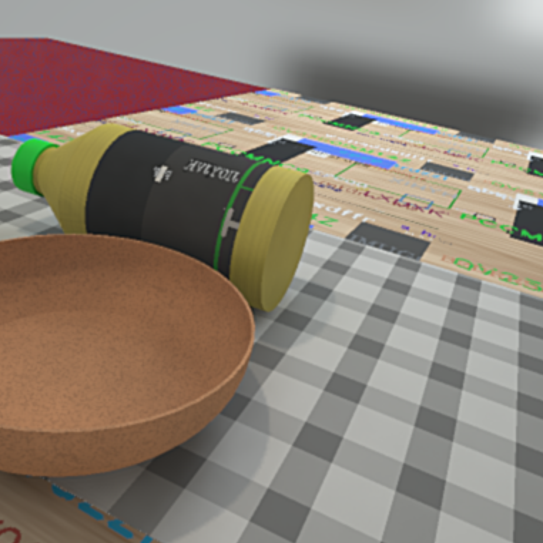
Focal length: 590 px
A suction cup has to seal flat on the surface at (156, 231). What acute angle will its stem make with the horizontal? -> 2°
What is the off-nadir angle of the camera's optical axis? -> 64°
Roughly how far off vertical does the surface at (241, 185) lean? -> 56°
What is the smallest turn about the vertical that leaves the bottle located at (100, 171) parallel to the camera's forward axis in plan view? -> 74°
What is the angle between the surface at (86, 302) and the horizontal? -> 38°
